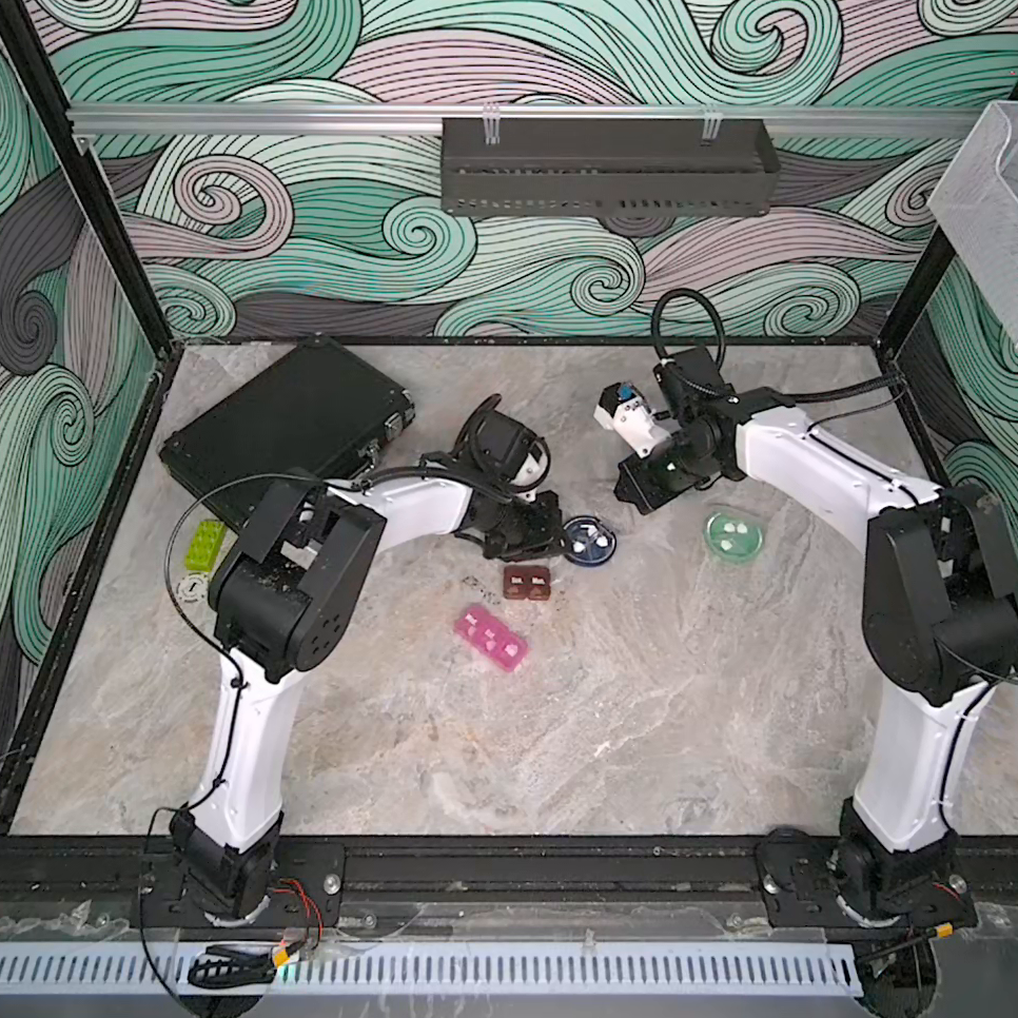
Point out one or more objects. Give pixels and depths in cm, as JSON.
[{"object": "black front base rail", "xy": [561, 864], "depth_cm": 77.3}, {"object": "white slotted cable duct", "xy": [313, 970], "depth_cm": 71.2}]
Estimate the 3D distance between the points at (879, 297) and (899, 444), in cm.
24.6
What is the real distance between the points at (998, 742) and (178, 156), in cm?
122.5
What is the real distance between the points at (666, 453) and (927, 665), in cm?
35.9
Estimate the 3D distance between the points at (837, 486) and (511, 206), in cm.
62.5
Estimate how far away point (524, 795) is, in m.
0.809
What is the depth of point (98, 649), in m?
0.911
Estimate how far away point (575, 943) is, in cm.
72.2
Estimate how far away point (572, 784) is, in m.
0.816
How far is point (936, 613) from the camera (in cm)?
51.1
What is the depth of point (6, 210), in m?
0.894
